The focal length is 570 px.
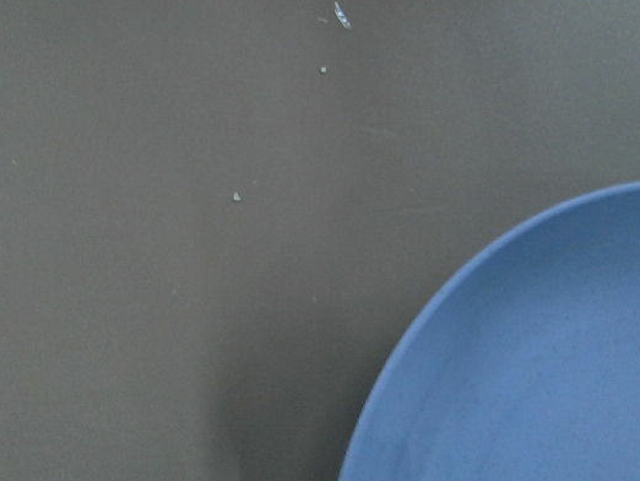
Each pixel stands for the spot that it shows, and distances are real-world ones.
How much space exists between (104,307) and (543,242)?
0.128 metres

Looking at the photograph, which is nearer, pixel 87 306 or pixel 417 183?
pixel 87 306

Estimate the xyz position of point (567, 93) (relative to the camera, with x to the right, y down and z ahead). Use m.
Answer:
(0.087, -0.052, 0.200)

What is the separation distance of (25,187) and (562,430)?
0.576 ft

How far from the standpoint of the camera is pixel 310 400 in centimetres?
16.9

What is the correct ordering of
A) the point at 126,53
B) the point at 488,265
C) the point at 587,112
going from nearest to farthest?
the point at 488,265, the point at 126,53, the point at 587,112

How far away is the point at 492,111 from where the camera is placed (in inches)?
7.67

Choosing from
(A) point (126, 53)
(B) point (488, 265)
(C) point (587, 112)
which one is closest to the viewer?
(B) point (488, 265)

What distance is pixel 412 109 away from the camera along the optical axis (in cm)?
19.0

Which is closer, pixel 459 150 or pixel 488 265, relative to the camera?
pixel 488 265

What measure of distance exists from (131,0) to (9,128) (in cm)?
5.6

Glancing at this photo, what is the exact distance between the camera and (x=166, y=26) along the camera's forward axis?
0.600ft

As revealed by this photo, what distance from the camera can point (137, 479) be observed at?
0.158m

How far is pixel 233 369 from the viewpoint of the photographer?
16.7 cm

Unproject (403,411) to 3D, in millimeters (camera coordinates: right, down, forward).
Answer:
(23, 47, 157)

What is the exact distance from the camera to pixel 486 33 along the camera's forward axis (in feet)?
0.656

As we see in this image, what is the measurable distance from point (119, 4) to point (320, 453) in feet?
0.502

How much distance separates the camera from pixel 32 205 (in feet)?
0.547

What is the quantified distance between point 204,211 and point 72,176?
4.0 centimetres

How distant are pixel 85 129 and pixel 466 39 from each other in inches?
5.14

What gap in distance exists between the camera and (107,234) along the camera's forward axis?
0.553 ft

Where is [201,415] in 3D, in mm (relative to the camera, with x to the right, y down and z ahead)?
(-34, 50, 163)

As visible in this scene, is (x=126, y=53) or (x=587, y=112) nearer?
(x=126, y=53)
